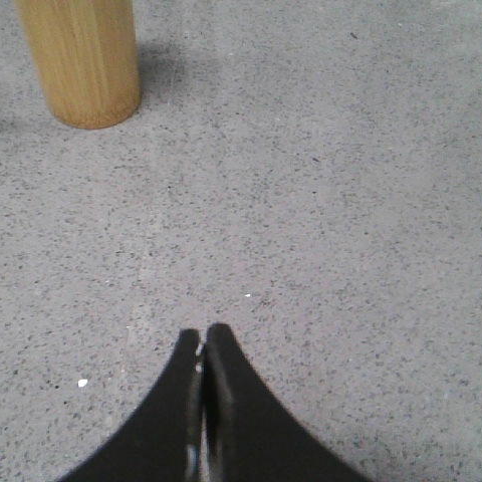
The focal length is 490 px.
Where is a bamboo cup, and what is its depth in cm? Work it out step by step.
Position in the image: (81, 60)
Opposite edges: (36, 66), (136, 56)
Span in the image = sqrt((136 - 36)^2 + (66 - 56)^2) = 100 px
Physical span ≈ 7.6 cm
Depth = focal length * physical span / span in the image = 490 * 7.6 / 100 = 37.2 cm
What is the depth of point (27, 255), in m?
0.330
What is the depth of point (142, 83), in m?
0.436
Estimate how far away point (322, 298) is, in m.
0.316
